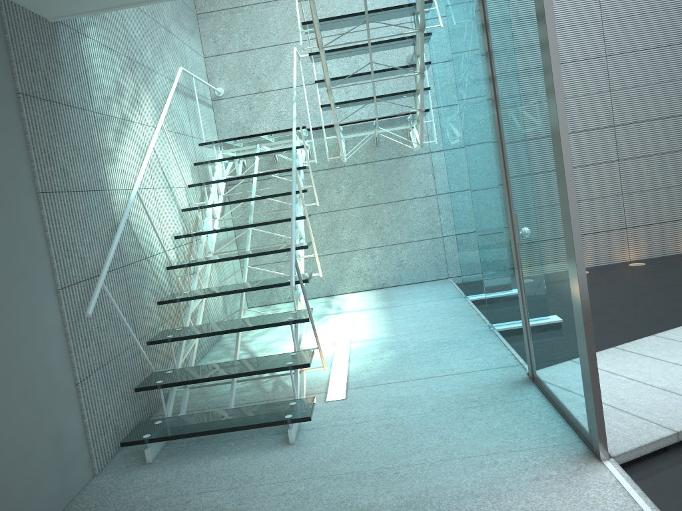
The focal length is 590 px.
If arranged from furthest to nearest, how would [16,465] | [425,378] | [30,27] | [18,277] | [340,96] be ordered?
[340,96], [425,378], [30,27], [18,277], [16,465]

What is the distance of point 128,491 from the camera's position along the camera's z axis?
231cm

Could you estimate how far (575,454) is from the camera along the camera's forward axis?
2.05 m

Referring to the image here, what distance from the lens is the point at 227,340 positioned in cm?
457

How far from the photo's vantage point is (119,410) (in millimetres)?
2800

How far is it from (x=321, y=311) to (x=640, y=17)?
381 centimetres

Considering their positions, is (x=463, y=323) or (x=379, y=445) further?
(x=463, y=323)

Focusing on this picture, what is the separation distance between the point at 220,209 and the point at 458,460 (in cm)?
279

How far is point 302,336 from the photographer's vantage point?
317 centimetres

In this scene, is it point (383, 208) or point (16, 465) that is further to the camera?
point (383, 208)

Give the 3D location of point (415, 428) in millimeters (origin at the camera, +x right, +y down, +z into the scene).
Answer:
(313, 809, 2469)

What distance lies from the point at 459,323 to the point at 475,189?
994 millimetres

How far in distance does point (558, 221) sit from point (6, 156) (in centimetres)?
205

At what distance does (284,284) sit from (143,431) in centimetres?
99

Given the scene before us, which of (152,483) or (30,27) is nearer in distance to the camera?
(152,483)

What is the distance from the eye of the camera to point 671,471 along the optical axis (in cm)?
196

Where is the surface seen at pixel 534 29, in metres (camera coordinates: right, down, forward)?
(0.65, -0.70, 2.00)

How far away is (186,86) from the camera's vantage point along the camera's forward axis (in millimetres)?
4788

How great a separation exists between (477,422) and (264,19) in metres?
4.33

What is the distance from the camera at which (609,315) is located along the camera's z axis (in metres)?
3.84

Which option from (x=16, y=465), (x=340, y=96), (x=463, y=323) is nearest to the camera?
(x=16, y=465)

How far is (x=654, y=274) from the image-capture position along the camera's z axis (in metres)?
4.76

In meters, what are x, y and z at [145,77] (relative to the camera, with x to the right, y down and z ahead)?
(-1.28, -1.03, 3.86)
